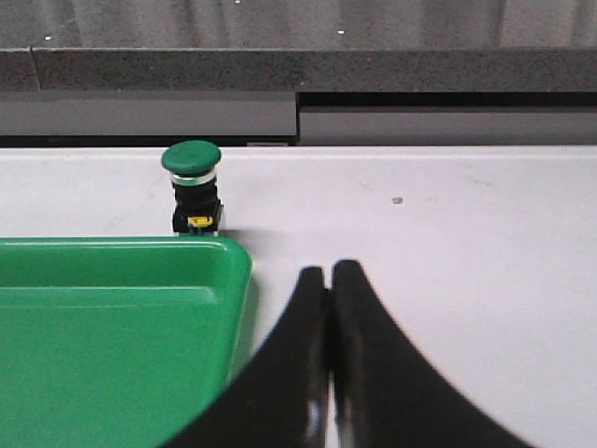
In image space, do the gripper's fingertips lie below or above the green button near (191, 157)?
below

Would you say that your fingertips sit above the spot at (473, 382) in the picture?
yes

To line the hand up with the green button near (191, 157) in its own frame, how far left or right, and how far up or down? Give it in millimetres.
91 mm to the left / 70 mm down

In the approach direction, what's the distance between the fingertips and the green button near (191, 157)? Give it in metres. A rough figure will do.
0.26 m

